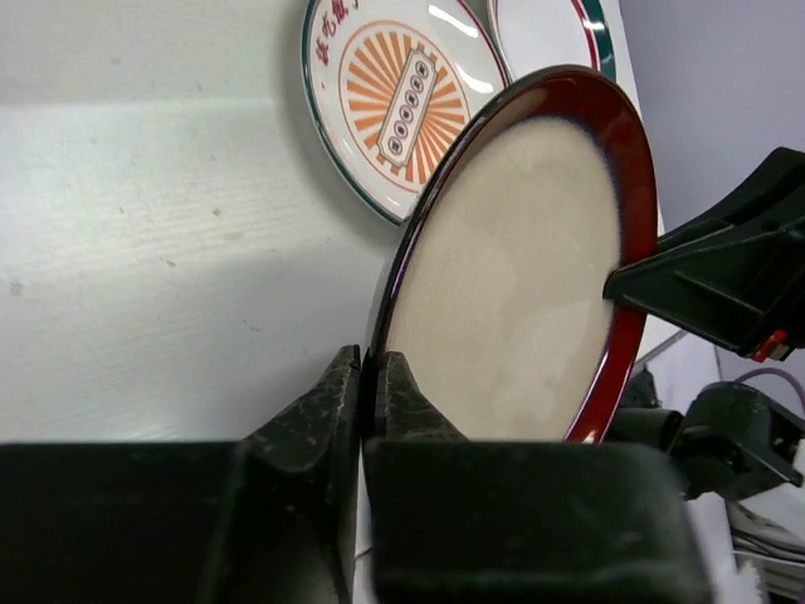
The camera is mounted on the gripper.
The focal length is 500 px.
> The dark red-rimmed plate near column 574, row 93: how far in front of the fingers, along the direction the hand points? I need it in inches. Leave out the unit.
3.7
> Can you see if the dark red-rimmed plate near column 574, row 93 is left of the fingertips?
Nope
